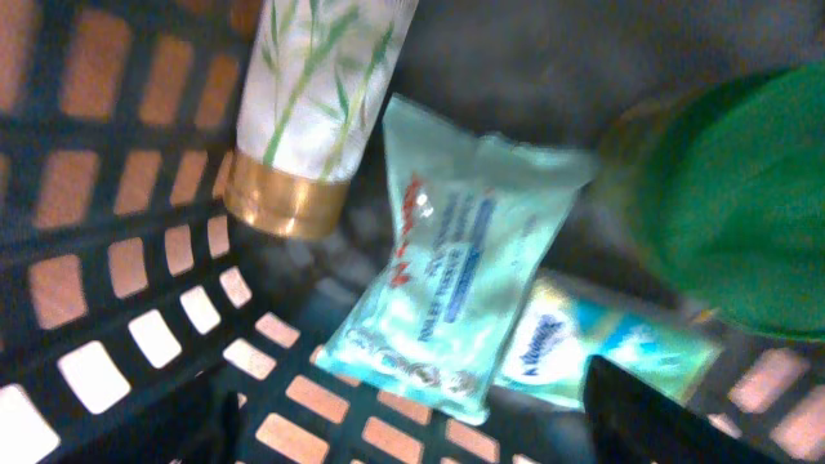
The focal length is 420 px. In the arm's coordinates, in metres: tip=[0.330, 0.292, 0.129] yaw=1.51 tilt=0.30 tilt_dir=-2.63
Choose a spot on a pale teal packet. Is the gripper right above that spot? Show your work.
Pale teal packet: at (451, 291)
Spot straight below the gripper: (441, 286)
Error right in the picture ≈ 0.004 m
Error up in the picture ≈ -0.002 m
Picture right, in the arm's axes = (cos(yaw), sin(yaw)) = (cos(1.51), sin(1.51)) = (0.061, 0.998)
Picture up, in the arm's axes = (-sin(yaw), cos(yaw)) = (-0.998, 0.061)
Move = error right × picture right + error up × picture up = 0.004 × (0.061, 0.998) + (-0.002) × (-0.998, 0.061) = (0.002, 0.004) m
Target = tip + move = (0.330, 0.292) + (0.002, 0.004) = (0.332, 0.296) m
Length of the move = √(0.002² + 0.004²) = 0.004 m
Lined up (within 0.02 m)? 0.004 < 0.02, so yes
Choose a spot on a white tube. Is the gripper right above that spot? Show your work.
White tube: at (316, 105)
Spot straight below the gripper: (441, 286)
Error right in the picture ≈ -0.043 m
Error up in the picture ≈ 0.067 m
Picture right, in the arm's axes = (cos(yaw), sin(yaw)) = (cos(1.51), sin(1.51)) = (0.061, 0.998)
Picture up, in the arm's axes = (-sin(yaw), cos(yaw)) = (-0.998, 0.061)
Move = error right × picture right + error up × picture up = -0.043 × (0.061, 0.998) + 0.067 × (-0.998, 0.061) = (-0.069, -0.039) m
Target = tip + move = (0.330, 0.292) + (-0.069, -0.039) = (0.261, 0.253) m
Length of the move = √((-0.069)² + (-0.039)²) = 0.079 m
Lined up (within 0.02 m)? 0.079 ≥ 0.02, so no
